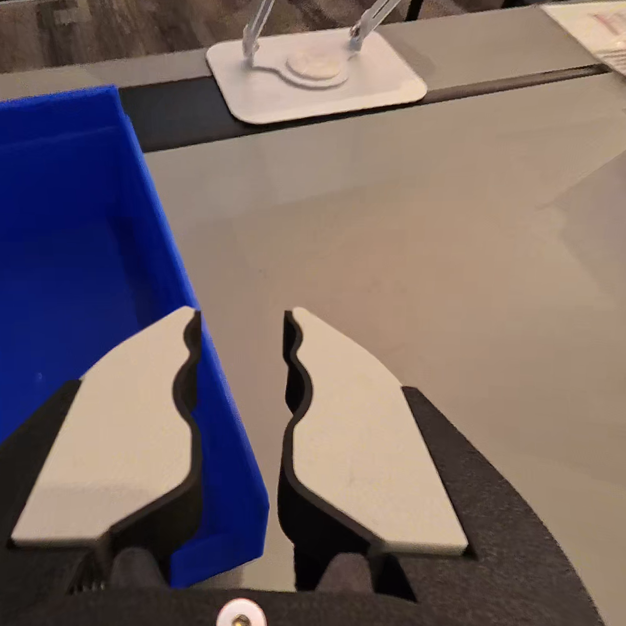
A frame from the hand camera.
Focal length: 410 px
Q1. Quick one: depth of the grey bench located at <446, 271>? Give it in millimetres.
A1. About 361 millimetres

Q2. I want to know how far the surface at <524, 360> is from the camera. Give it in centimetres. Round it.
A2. About 32 centimetres

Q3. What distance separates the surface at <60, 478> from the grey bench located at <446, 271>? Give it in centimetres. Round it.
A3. About 34 centimetres

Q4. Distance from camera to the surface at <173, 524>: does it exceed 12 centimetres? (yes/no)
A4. No

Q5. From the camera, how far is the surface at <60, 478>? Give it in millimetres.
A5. About 63 millimetres

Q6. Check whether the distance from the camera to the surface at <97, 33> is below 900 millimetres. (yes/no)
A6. No

